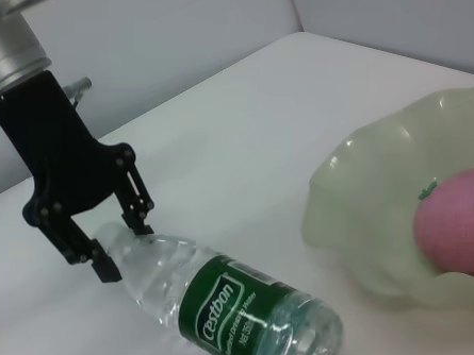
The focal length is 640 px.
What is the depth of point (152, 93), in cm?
87.6
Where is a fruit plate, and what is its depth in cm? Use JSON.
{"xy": [369, 185], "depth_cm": 47.9}
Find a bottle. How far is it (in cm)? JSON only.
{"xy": [278, 334], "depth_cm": 36.5}
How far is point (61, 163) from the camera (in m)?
0.429
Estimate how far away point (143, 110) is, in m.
0.885
